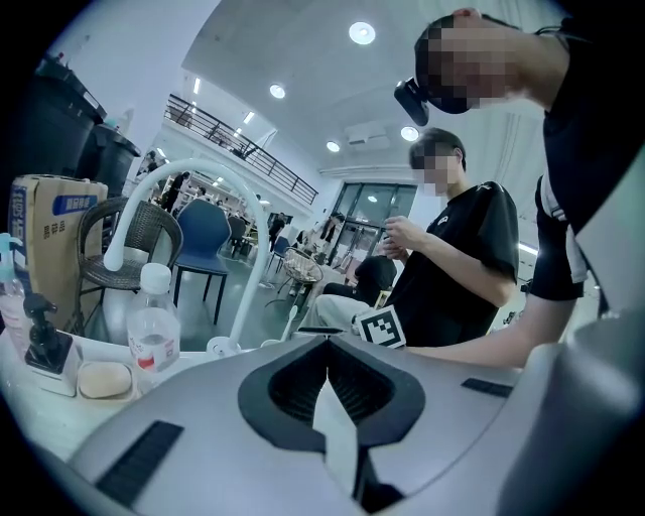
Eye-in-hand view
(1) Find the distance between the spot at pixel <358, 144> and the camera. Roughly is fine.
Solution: Roughly 464 cm.
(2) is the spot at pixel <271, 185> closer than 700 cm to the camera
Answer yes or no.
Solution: Yes.
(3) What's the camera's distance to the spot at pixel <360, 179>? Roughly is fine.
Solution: Its depth is about 553 cm.
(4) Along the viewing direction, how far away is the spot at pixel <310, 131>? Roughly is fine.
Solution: Maybe 474 cm.
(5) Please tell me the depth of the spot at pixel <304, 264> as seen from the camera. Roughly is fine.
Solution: The camera is 174 cm from the spot at pixel <304, 264>.
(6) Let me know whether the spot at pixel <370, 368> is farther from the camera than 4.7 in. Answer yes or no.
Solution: No.
